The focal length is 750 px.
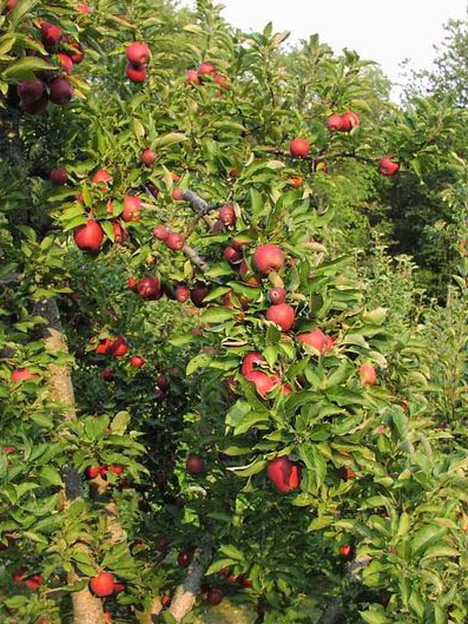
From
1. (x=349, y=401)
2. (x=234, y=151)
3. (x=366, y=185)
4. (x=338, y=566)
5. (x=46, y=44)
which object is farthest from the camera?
(x=366, y=185)

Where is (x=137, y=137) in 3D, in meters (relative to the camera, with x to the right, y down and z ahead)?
(-0.37, -0.66, 2.86)

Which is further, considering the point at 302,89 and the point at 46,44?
the point at 302,89

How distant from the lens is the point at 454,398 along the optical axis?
13.5 feet

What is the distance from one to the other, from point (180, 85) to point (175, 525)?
220cm

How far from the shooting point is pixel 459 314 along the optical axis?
4.86 m

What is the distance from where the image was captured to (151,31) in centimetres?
380

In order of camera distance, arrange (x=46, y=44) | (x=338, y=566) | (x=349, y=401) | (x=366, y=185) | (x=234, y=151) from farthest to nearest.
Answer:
1. (x=366, y=185)
2. (x=338, y=566)
3. (x=234, y=151)
4. (x=46, y=44)
5. (x=349, y=401)

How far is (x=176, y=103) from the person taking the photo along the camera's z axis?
3649 mm

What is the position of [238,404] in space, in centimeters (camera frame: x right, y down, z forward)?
(1, 24, 196)

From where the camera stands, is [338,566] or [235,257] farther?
[338,566]

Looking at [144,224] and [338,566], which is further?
[338,566]

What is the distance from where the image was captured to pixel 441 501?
2.20 metres

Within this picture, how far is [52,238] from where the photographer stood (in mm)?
3069

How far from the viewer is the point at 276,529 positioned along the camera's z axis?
3.20 meters

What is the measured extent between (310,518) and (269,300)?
1374 mm

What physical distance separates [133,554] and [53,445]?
162 centimetres

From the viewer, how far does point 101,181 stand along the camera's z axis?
2.75 metres

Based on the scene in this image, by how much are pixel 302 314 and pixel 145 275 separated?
96 centimetres

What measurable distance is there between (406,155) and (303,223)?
1560mm

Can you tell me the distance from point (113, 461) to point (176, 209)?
42.3 inches

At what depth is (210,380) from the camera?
223cm

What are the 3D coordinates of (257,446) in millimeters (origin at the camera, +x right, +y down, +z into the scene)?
(61, 350, 1947)
